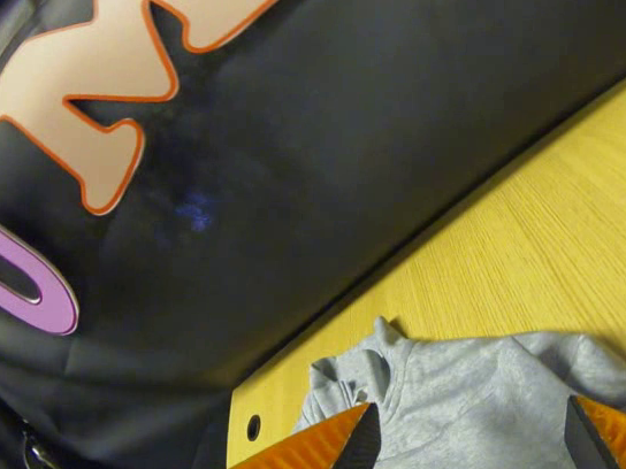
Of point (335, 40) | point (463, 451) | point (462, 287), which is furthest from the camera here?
point (462, 287)

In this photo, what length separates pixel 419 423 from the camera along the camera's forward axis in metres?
0.265

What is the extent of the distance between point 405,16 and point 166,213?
33.7 centimetres

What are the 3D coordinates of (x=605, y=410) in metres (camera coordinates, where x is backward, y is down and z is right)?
(-0.089, 0.077, 0.101)

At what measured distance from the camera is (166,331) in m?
0.522

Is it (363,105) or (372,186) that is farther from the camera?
(372,186)

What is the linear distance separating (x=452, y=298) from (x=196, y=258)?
12.20 inches

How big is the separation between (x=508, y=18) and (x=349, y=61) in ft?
0.507

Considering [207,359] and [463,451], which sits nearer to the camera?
[463,451]

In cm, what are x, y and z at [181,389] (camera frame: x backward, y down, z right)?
(-60.6, 29.9, -27.5)

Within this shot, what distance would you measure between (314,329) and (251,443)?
0.259 meters

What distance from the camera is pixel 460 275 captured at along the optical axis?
36.5 cm

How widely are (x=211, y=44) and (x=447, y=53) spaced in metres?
0.229

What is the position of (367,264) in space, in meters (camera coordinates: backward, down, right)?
(-0.462, 0.043, 0.069)

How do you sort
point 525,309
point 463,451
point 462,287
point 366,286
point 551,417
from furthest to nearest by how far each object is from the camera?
point 366,286, point 462,287, point 525,309, point 463,451, point 551,417

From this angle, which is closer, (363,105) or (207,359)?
(363,105)

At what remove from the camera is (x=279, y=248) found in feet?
1.432

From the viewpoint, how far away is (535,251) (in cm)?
29.5

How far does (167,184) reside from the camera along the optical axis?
0.394m

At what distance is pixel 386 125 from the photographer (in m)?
0.341

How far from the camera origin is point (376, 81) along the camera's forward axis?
0.317 m

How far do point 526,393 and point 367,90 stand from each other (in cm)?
31.5

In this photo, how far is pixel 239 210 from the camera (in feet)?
1.351
